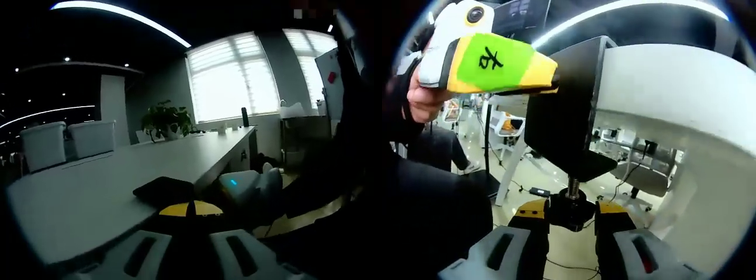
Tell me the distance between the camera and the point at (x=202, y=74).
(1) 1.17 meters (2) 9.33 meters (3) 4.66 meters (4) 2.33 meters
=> 4
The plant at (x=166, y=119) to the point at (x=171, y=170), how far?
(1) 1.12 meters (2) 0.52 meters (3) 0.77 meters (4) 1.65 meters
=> 3
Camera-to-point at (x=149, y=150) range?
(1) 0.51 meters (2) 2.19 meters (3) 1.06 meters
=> 1
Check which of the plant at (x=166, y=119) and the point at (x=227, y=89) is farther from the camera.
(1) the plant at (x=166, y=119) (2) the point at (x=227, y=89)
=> 2
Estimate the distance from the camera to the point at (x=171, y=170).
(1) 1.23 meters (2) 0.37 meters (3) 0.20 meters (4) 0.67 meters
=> 3
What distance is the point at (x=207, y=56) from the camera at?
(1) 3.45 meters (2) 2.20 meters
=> 2
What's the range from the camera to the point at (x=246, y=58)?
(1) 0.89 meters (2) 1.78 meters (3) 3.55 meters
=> 2
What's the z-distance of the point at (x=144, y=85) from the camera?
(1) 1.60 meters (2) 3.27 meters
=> 2
